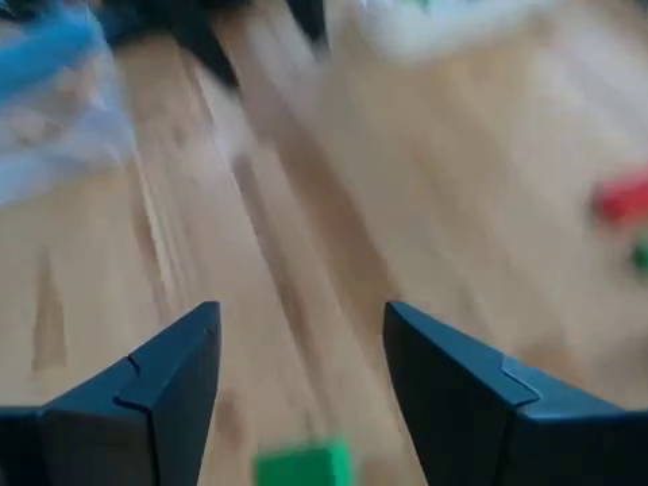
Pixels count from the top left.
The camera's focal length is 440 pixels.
Q: is the green block @ (316,465) on the right or left of the robot hand in this shot?
A: Right.
Q: Is the hand placed to the right of the red block @ (631,197)? True or false?
A: False.
Q: Which vertical direction in image space decreases the gripper's distance from the green block @ (316,465)?
A: Down.
